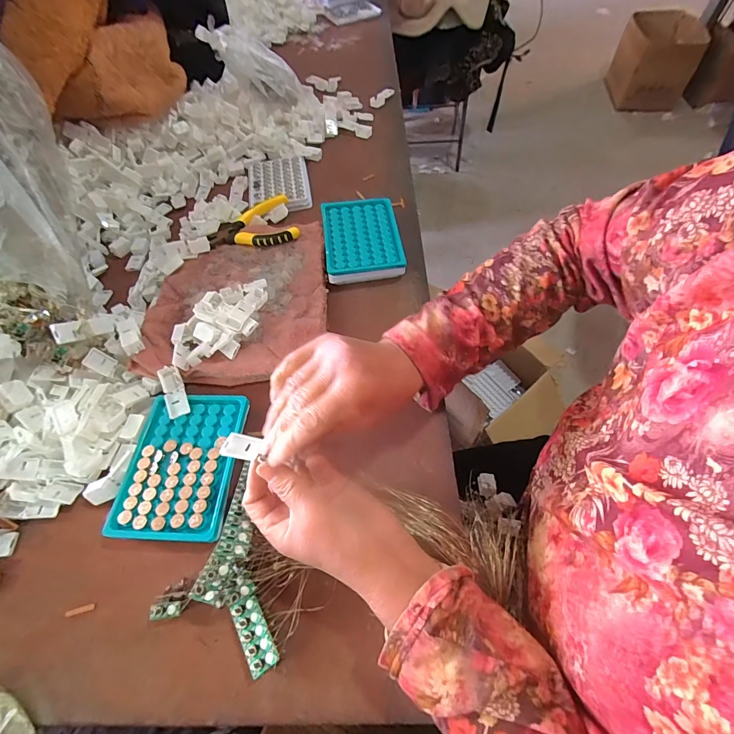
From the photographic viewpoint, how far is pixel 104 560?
1.053ft

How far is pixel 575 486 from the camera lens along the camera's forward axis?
270mm

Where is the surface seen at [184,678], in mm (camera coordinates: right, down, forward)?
(-132, 225, 272)

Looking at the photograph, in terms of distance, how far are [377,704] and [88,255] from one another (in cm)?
60.4

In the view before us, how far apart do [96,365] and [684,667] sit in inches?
18.90

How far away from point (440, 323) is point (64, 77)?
22.79 inches

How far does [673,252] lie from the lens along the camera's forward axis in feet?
0.78

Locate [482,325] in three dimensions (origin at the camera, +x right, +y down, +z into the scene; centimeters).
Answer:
(9.8, -3.5, 31.9)

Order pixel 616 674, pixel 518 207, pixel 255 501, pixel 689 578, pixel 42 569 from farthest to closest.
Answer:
1. pixel 518 207
2. pixel 42 569
3. pixel 255 501
4. pixel 616 674
5. pixel 689 578

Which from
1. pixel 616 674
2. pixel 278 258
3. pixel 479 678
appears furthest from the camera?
pixel 278 258

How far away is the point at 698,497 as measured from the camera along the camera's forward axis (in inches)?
7.23

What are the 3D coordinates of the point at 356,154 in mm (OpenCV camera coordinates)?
(-17, -349, 620)

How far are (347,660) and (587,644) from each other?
0.532ft

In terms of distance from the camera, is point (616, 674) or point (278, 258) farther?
point (278, 258)

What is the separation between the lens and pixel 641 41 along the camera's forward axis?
68.35 inches

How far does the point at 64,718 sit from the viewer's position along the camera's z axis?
10.45 inches

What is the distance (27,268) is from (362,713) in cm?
48.9

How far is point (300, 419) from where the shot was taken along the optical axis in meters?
0.25

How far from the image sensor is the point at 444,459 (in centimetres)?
34.9

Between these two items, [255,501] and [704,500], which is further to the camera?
[255,501]

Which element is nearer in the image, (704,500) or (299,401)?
(704,500)

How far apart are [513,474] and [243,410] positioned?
36.7 cm

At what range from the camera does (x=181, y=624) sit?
0.29m
